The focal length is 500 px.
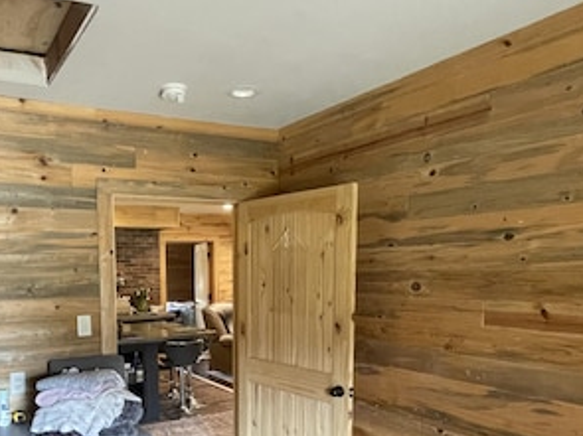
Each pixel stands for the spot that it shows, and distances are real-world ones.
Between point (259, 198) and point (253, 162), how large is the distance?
0.28 m

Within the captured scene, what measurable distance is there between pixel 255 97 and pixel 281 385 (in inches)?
66.0

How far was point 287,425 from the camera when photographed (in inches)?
115

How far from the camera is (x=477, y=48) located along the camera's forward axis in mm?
2573

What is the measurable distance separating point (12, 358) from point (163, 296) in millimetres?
6551

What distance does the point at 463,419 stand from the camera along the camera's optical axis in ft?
7.68

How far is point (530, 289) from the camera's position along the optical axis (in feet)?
7.30

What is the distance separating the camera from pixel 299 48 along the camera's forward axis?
2.40 m

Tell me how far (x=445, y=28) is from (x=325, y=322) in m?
1.42

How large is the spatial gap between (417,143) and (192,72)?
1151mm

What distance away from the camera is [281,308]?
304cm

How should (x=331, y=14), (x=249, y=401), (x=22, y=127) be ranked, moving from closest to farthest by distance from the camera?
(x=331, y=14) < (x=22, y=127) < (x=249, y=401)

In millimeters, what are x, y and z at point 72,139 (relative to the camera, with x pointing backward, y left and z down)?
(-2785, 1265, -447)

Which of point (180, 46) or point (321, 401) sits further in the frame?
point (321, 401)

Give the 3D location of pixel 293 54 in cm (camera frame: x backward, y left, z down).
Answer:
(-246, 3, -70)

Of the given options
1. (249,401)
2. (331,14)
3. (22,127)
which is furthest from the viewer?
(249,401)

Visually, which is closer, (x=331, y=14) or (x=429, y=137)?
(x=331, y=14)

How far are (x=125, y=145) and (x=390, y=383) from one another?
2.02 m

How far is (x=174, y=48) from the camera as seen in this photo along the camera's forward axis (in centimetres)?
225

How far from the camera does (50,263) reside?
2.62m

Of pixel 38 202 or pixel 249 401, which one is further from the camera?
pixel 249 401

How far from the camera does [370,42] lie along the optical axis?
2.43 metres

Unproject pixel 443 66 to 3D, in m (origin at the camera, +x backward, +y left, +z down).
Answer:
(-2.70, -0.64, -0.65)
